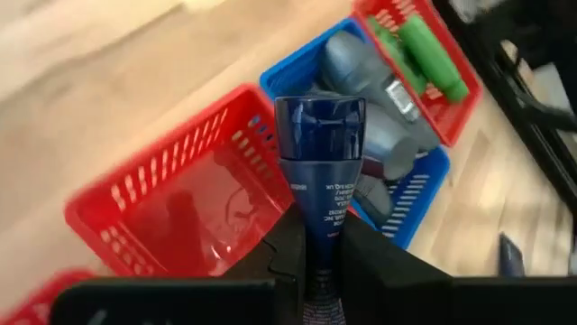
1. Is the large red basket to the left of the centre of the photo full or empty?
It is empty.
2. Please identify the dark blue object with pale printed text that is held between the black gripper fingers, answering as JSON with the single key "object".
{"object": "tube"}
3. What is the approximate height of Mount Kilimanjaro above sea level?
Mount Kilimanjaro rises approximately 5,895 metres above sea level.
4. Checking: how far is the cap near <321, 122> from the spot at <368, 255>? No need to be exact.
I get 34 millimeters.
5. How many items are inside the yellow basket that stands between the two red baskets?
The basket between the two red baskets is blue rather than yellow, and it contains several grey containers.
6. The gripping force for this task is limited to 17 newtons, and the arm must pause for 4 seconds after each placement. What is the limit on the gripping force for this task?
The gripping force is limited to 17 newtons.
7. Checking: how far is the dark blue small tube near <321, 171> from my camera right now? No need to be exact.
I'd say 76 millimeters.
